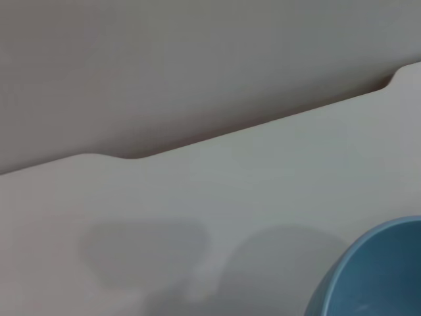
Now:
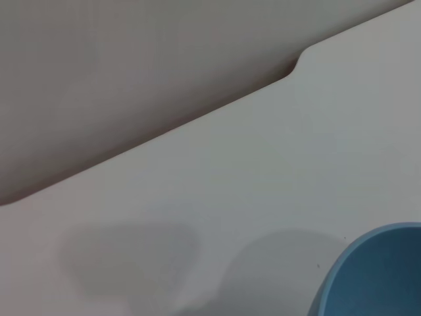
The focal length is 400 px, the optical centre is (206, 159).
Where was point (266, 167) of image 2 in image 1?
[358, 163]
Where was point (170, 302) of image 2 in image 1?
[268, 258]
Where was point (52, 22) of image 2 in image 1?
[214, 10]
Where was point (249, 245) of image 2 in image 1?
[339, 226]
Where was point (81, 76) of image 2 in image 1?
[218, 59]
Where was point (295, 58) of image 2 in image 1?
[389, 75]
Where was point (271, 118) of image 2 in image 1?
[366, 121]
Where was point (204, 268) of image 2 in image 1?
[298, 237]
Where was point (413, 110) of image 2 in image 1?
out of view
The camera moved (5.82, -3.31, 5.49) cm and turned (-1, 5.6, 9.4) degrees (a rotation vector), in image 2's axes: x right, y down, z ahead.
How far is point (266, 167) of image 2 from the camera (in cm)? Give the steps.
Same point in image 1: (358, 163)
Lens distortion: small
Corrected for the turn = (358, 163) rotated by (1, -5.6, -9.4) degrees = (313, 135)
Parallax in x = 313 − 266 = 47 px
Pixels from centre = 313 − 206 = 107 px
Depth = (focal length × move right − pixels from centre × move ahead) / parallax = (400 × 5.82 − 107 × 5.49) / 47 = (2328 − 587.43) / 47 = 1740.57 / 47 = 37.0 cm
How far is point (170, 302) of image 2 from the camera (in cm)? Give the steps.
Same point in image 1: (268, 258)
Lens distortion: small
Corrected for the turn = (268, 258) rotated by (1, -5.6, -9.4) degrees = (243, 241)
Parallax in x = 243 − 170 = 73 px
Pixels from centre = 243 − 206 = 37 px
Depth = (focal length × move right − pixels from centre × move ahead) / parallax = (400 × 5.82 − 37 × 5.49) / 73 = (2328 − 203.13) / 73 = 2124.87 / 73 = 29.1 cm
